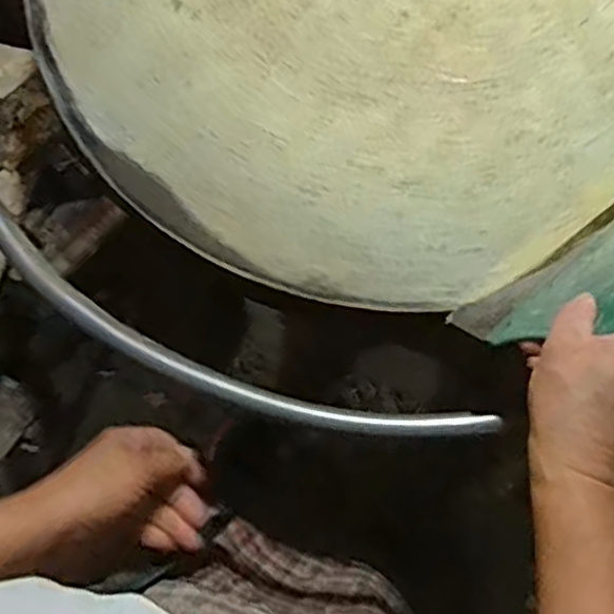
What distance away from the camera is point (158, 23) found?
0.546m

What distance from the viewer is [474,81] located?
1.678 feet

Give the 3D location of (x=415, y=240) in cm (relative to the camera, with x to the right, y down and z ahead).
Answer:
(8.1, -5.1, 50.5)

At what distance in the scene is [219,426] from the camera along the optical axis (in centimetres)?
136.2

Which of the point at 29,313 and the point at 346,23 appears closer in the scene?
the point at 346,23

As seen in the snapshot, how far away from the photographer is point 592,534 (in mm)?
359

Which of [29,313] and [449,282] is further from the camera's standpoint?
[29,313]

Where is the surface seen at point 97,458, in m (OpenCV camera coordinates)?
(-0.136, 0.096, 0.505)

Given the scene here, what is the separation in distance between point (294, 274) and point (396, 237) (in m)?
0.080

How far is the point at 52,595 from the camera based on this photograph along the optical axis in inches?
12.12

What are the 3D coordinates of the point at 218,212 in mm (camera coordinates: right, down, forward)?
(-64, -72, 520)

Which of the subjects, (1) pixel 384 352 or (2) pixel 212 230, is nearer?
(2) pixel 212 230

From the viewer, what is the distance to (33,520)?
46.7cm

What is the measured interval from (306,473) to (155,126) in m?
0.961

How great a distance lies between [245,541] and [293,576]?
6.0 cm

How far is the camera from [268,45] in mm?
534

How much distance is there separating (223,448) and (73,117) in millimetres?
926

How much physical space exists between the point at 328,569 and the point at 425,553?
0.550 metres

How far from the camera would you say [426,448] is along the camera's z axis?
1328mm

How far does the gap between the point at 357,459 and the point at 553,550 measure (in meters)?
1.012

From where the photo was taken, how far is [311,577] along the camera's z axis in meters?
0.768
